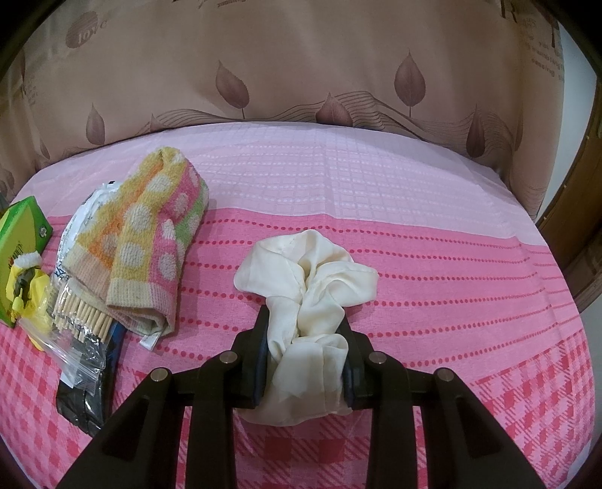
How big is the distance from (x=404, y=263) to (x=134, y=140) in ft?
1.324

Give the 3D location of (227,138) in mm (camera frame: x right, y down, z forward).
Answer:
(-91, -144, 255)

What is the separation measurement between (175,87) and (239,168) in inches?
7.92

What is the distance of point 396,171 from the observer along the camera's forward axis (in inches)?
9.14

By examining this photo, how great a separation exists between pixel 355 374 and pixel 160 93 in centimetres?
39.1

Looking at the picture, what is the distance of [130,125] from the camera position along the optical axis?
0.833 ft

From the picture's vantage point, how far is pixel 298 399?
0.067 meters

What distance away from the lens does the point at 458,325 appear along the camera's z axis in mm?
116

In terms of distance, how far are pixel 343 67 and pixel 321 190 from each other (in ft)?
0.650

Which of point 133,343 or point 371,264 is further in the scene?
point 371,264

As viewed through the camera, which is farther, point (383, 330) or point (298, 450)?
point (383, 330)

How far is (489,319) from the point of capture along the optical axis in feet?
0.390

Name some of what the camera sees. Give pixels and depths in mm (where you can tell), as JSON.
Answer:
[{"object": "cream cloth", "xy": [309, 275], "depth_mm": 105}, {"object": "dotted towel", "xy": [151, 233]}]

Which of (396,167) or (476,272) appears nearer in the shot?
(476,272)

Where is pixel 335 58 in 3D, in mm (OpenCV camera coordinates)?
(46, -250, 215)

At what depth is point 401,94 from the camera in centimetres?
26.5

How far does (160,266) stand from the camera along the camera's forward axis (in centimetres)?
9.4

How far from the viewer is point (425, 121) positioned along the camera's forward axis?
0.977ft
